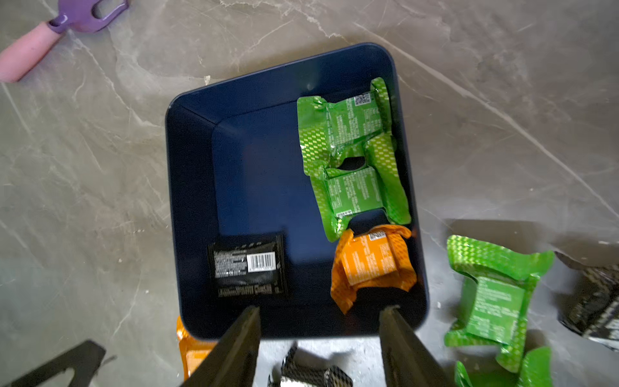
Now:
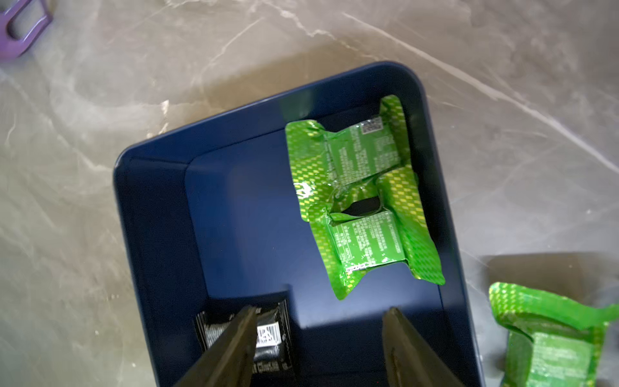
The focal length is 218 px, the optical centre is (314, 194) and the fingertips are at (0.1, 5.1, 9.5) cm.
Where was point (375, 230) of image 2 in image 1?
[360, 183]
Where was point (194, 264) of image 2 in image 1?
[211, 205]
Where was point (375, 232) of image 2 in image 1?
[360, 184]
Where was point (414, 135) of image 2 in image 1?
[394, 110]
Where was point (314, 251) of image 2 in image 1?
[311, 200]
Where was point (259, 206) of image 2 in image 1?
[270, 162]
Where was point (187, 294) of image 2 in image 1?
[204, 229]
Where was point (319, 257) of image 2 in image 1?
[315, 204]
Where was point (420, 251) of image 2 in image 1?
[394, 200]
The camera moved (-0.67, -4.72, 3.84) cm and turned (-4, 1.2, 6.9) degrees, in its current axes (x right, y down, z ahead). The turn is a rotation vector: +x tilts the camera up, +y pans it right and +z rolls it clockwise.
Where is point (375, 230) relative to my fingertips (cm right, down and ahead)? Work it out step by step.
Same point in image 1: (360, 183)
Lens distortion: small
Corrected for the turn = (360, 183) rotated by (4, -1.2, -6.9) degrees = (353, 163)
Parallax in y = 163 − 230 = -67 px
Pixels from centre = 163 − 194 = -31 px
Depth = (focal length × move down − pixels from centre × move ahead) / parallax = (218 × (-4.72) − (-31) × 3.84) / (-67) = (-1028.96 − (-119.04)) / (-67) = -909.92 / (-67) = 13.6 cm
Right of the camera = (x − centre x) × depth / focal length = (375 − 314) × 13.6 / 218 = 3.8 cm
Down from the camera = (y − centre y) × depth / focal length = (230 − 194) × 13.6 / 218 = 2.2 cm
Offset = (right, down, depth) − fingertips = (3.8, 2.2, 13.6) − (0.1, 5.1, 9.5) = (3.7, -2.9, 4.1) cm
Between the fingers? no
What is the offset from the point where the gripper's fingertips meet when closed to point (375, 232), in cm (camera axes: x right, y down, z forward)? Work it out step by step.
Same point in image 1: (360, 184)
Lens distortion: small
Corrected for the turn = (360, 184) rotated by (4, -1.2, -6.9) degrees = (353, 164)
Parallax in y = 164 − 232 = -68 px
Pixels from centre = 164 − 194 = -30 px
Depth = (focal length × move down − pixels from centre × move ahead) / parallax = (218 × (-4.72) − (-30) × 3.84) / (-68) = (-1028.96 − (-115.2)) / (-68) = -913.76 / (-68) = 13.4 cm
Right of the camera ≈ 3.8 cm
Down from the camera ≈ 2.2 cm
Offset = (right, down, depth) − fingertips = (3.8, 2.2, 13.4) − (0.1, 5.1, 9.5) = (3.7, -2.9, 3.9) cm
Between the fingers? no
